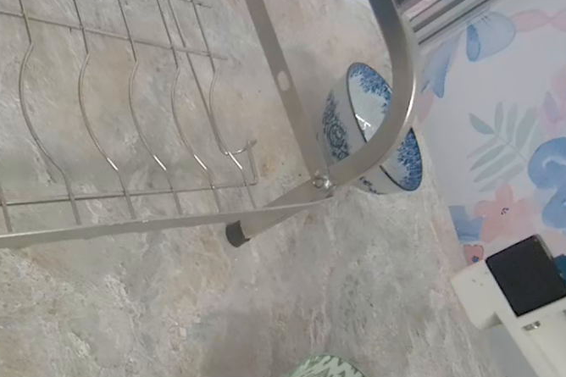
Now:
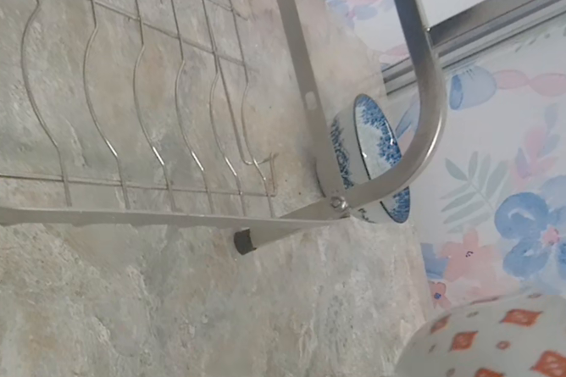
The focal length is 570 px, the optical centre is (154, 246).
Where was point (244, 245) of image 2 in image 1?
[236, 237]
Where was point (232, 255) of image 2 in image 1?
[224, 249]
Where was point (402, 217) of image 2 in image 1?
[413, 184]
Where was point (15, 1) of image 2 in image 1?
out of view
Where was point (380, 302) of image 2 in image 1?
[403, 275]
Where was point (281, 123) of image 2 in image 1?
[274, 105]
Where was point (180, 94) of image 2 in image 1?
[153, 93]
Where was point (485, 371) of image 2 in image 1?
moved
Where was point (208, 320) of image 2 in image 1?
[201, 320]
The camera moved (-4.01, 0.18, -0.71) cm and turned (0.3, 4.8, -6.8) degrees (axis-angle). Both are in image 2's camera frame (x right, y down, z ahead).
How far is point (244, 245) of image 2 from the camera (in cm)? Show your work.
Match in image 1: (236, 237)
Lens distortion: small
With the camera's turn undone = (236, 237) rotated by (-0.3, -4.8, 6.8) degrees = (188, 247)
Disparity in x = 188 - 244 = -56 px
Pixels from centre = 188 - 154 = 34 px
Depth = (focal length × move right - pixels from centre × move ahead) / disparity = (570 × (-4.01) - 34 × (-0.71)) / (-56) = (-2285.7 - (-24.14)) / (-56) = -2261.56 / (-56) = 40.4 cm
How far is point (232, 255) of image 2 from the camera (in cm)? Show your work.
Match in image 1: (224, 249)
Lens distortion: small
With the camera's turn undone = (224, 249) rotated by (-0.3, -4.8, 6.8) degrees = (175, 257)
Disparity in x = 175 - 232 = -57 px
Pixels from centre = 175 - 154 = 21 px
Depth = (focal length × move right - pixels from centre × move ahead) / disparity = (570 × (-4.01) - 21 × (-0.71)) / (-57) = (-2285.7 - (-14.91)) / (-57) = -2270.79 / (-57) = 39.8 cm
